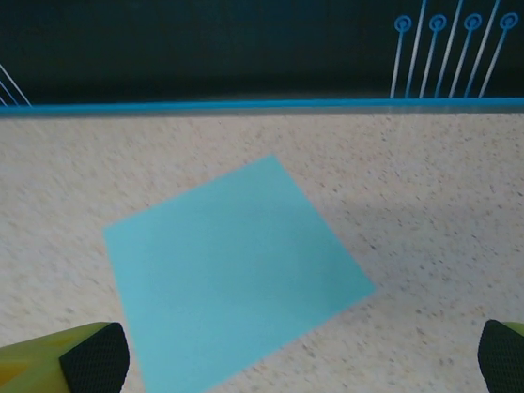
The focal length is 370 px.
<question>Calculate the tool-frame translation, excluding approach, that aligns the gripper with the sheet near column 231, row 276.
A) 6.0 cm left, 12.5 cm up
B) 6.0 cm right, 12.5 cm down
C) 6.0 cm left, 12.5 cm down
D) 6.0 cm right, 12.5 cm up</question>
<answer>C)</answer>
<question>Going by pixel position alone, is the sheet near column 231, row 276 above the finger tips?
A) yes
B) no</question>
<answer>A)</answer>
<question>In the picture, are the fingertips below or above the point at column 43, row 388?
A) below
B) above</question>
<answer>B)</answer>
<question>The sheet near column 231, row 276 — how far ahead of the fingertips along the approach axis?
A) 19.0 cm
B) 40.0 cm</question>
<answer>A)</answer>
